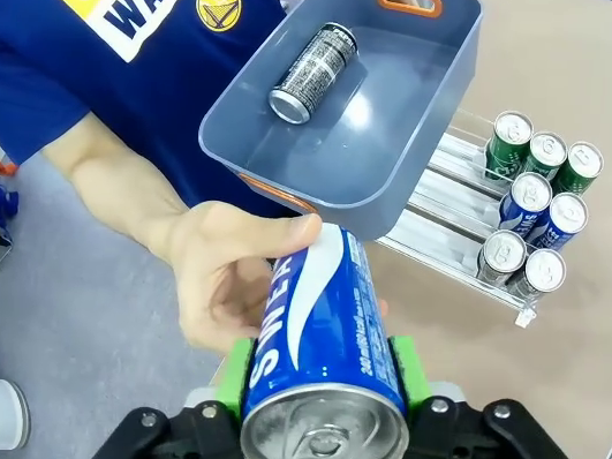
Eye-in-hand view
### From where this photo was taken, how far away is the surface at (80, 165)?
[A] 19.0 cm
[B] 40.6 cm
[B]

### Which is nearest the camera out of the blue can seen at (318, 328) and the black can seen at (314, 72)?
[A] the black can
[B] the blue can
[B]

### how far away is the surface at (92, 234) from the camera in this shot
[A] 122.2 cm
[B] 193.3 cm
[B]

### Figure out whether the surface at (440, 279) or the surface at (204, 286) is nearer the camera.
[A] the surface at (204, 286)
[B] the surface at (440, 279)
[A]

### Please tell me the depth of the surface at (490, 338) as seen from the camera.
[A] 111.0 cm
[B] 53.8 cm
[B]

